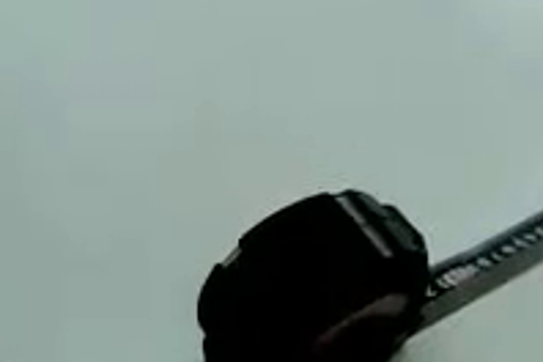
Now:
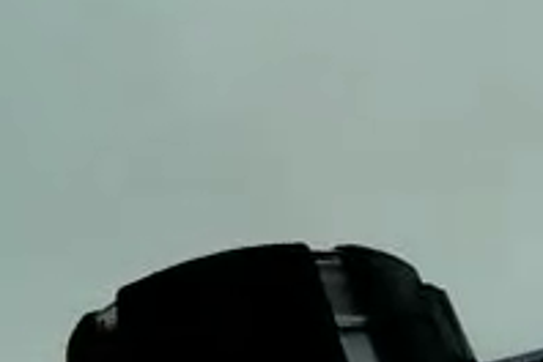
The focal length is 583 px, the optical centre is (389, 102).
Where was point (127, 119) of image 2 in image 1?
[127, 167]
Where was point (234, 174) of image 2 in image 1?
[216, 188]
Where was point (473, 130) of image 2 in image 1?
[366, 125]
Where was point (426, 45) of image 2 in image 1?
[317, 71]
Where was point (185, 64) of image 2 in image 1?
[152, 120]
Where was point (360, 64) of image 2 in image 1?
[275, 95]
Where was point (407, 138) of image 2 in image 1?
[323, 140]
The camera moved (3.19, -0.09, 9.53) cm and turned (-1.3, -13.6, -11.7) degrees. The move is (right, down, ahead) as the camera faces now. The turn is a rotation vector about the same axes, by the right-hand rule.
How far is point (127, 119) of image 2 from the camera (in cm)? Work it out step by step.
In image 1: (127, 167)
Lens distortion: too large to triangulate
Estimated depth ≈ 21.0 cm
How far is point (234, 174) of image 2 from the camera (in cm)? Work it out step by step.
In image 1: (216, 188)
Lens distortion: too large to triangulate
Estimated depth ≈ 20.7 cm
